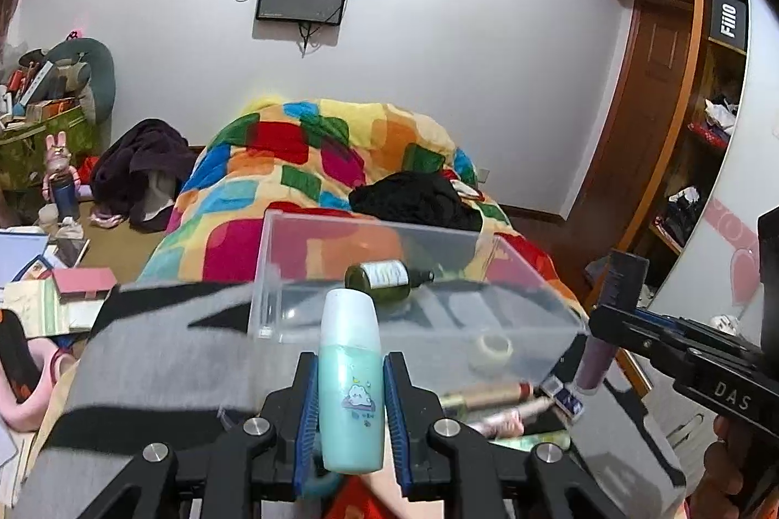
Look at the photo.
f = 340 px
From this vantage point, how far off is the green bottle in centimetres? Return JSON. Answer: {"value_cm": 30.7}
9 cm of clearance, enough for the green bottle? Return JSON. Answer: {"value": true}
